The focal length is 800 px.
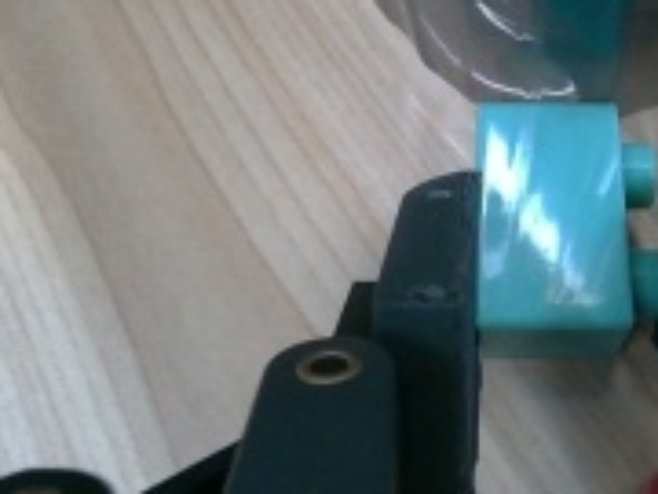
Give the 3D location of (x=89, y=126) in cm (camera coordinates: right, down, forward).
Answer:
(-3.7, -1.9, 13.6)

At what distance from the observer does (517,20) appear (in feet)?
0.31

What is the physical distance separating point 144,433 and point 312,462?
2.32 inches

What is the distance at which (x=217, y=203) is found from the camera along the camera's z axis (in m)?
0.13

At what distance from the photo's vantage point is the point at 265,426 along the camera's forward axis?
66mm

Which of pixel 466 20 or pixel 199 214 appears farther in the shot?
pixel 199 214

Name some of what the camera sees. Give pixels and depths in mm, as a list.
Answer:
- teal brick [557,236]: 86 mm
- counter [9,210]: 132 mm

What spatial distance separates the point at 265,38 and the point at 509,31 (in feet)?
0.17

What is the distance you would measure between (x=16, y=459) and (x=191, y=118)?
5.4 cm

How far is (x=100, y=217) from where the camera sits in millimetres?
129

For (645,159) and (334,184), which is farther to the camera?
(334,184)

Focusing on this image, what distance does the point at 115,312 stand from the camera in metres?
0.12

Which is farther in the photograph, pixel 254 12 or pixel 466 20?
pixel 254 12

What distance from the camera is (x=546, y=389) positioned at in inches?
4.12

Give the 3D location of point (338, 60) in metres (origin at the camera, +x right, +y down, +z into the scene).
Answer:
(0.002, -0.031, 0.131)

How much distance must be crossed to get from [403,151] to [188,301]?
3.8 cm

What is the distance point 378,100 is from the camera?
4.99 inches

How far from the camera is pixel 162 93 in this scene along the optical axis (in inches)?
5.32
